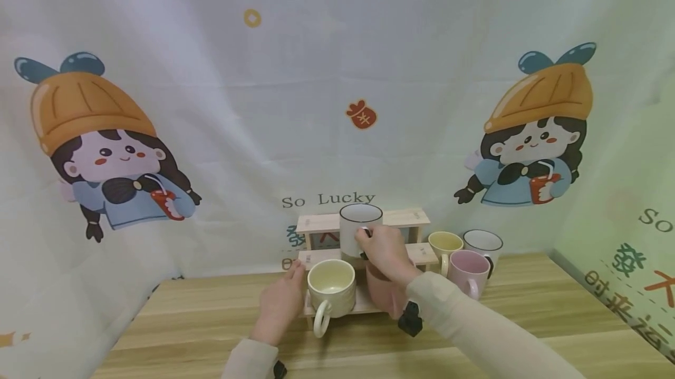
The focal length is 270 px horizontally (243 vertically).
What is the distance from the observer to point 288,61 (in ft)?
1.52

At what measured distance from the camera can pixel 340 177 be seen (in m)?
0.60

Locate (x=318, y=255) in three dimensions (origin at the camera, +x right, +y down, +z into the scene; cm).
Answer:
(-6.0, 16.3, 59.7)

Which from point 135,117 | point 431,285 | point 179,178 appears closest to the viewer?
point 431,285

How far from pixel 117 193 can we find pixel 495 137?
78.2cm

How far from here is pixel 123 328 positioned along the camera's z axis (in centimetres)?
56.5

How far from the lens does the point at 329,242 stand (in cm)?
69.5

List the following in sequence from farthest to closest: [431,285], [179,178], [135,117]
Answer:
[179,178]
[135,117]
[431,285]

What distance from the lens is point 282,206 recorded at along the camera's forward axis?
61.9cm

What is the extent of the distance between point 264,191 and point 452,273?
1.486 ft

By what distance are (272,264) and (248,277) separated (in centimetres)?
7.8

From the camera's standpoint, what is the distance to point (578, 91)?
20.06 inches

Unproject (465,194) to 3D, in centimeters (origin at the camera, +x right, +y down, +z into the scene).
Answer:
(27.3, 1.6, 62.3)

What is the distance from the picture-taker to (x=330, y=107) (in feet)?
1.69

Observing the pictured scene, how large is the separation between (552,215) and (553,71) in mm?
414

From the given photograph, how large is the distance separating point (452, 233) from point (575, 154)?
1.046 ft

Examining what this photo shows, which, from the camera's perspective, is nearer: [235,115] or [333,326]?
[235,115]

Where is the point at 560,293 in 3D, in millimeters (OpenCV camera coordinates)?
(463, 254, 588)

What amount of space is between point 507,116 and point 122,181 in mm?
788

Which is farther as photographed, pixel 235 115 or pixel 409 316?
pixel 235 115

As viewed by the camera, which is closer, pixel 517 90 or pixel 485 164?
pixel 517 90

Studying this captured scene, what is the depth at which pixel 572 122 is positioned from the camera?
0.55m

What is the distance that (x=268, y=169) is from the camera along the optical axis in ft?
1.85
